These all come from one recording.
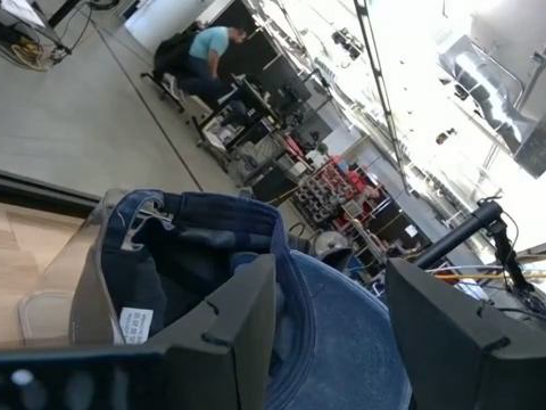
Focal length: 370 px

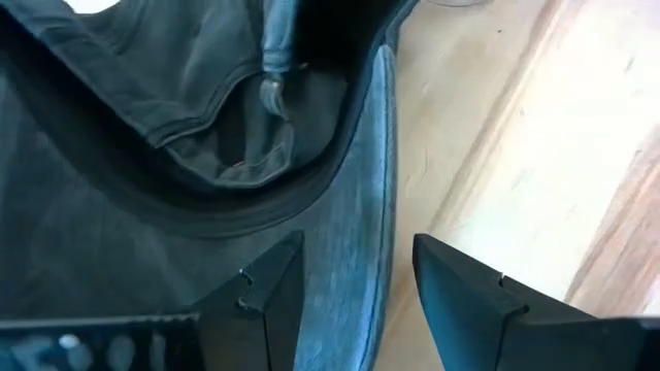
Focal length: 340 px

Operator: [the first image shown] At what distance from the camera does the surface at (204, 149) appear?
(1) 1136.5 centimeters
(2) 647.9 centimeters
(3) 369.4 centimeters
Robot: 3
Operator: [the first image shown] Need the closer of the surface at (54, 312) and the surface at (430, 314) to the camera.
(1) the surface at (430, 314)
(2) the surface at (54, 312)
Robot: 1
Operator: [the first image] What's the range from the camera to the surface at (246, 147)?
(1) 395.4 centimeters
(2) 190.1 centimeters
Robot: 1
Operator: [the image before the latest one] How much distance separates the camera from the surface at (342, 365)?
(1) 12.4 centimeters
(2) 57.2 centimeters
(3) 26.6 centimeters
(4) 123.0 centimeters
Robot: 3
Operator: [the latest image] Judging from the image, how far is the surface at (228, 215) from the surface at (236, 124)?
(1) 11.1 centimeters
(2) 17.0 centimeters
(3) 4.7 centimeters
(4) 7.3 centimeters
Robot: 3
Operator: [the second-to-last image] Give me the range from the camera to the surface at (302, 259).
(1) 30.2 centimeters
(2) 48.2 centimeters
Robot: 1
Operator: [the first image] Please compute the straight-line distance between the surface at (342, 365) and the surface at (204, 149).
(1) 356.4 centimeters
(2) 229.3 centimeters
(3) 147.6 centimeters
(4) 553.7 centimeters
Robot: 1
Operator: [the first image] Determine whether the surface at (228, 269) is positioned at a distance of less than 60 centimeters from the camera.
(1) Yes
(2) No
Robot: 1
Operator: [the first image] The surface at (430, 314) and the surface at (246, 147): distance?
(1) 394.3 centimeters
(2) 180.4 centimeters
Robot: 1
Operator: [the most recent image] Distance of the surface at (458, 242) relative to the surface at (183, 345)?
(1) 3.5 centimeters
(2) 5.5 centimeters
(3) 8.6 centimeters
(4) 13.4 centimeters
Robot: 4
